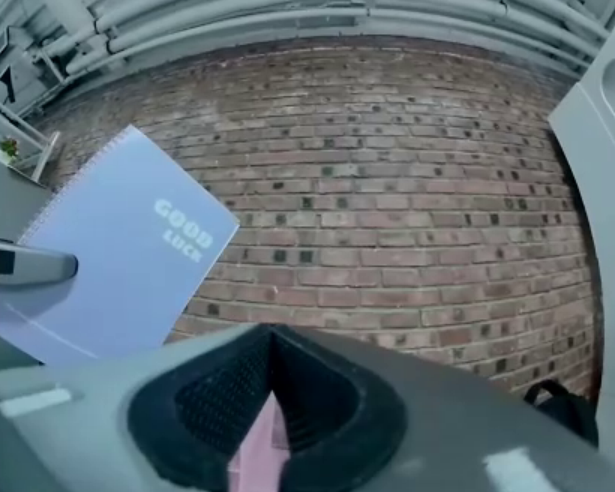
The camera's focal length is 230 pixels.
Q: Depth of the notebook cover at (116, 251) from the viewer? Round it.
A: 7 inches
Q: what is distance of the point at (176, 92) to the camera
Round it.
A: 35 inches
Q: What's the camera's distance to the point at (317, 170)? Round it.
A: 29 inches
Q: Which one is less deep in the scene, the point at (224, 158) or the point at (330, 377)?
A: the point at (330, 377)
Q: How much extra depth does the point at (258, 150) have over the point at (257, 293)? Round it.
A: 4 inches
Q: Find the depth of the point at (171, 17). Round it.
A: 27 inches
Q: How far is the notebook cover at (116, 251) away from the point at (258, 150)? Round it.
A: 27 inches
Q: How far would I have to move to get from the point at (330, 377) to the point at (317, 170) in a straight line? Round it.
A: 29 inches
